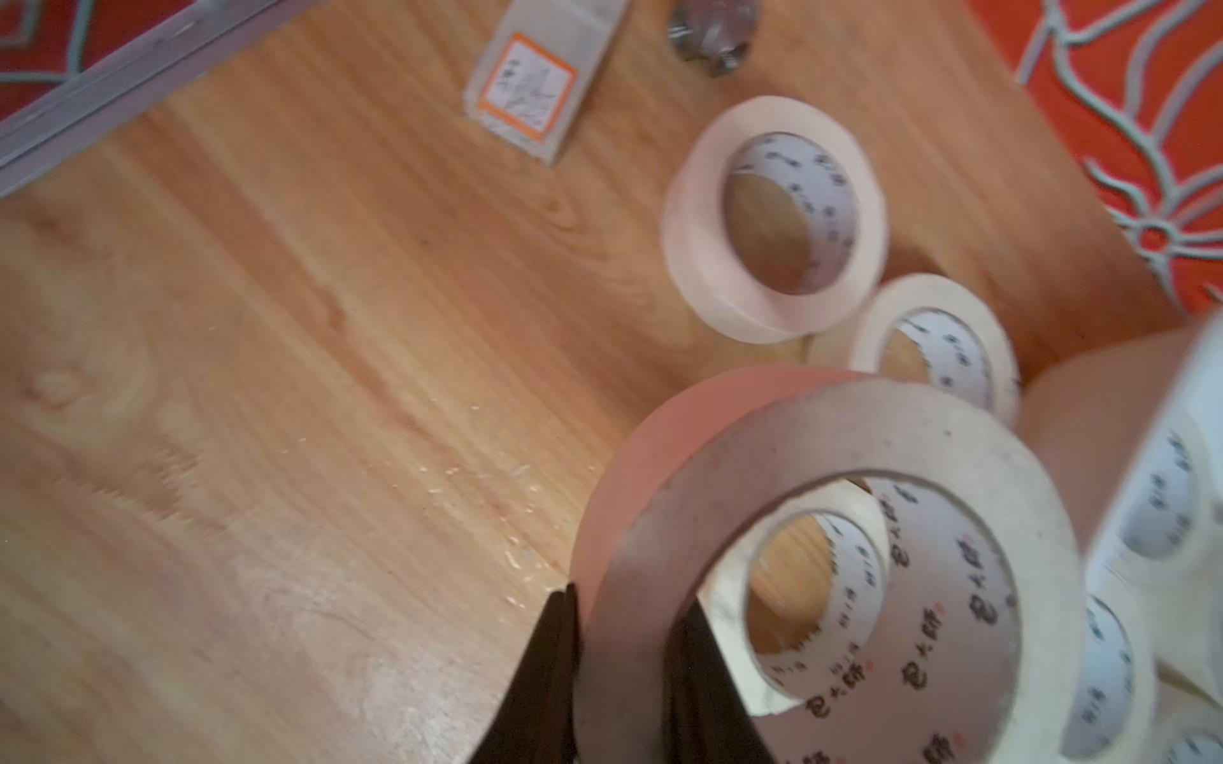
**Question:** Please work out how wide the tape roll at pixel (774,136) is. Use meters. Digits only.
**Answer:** 0.122

